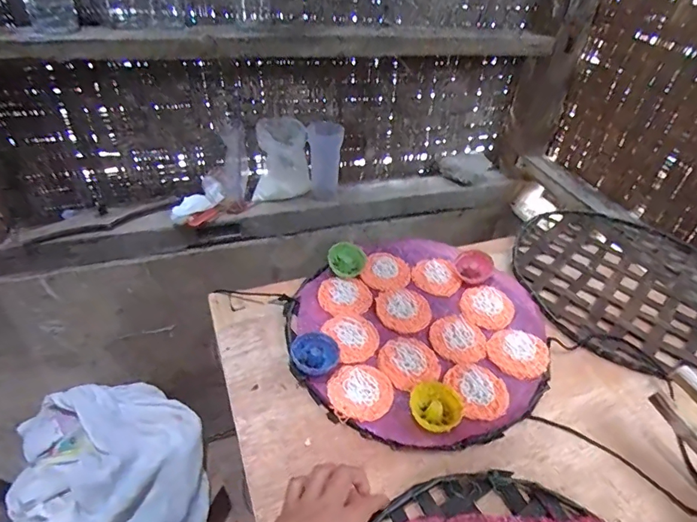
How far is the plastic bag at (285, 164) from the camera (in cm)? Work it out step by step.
Opposite edges: (281, 117), (281, 200)
Actual size ~ 19.2 cm
Size in pixels = 200 - 117 = 83 px
Focal length ~ 440 px
Distance from the camera = focal length * actual size / size in pixels = 440 * 19.2 / 83 = 101.8 cm
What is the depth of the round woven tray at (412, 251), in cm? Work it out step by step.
Opposite edges: (284, 337), (544, 337)
Actual size ~ 37.3 cm
Size in pixels = 544 - 284 = 260 px
Distance from the camera = focal length * actual size / size in pixels = 440 * 37.3 / 260 = 63.1 cm
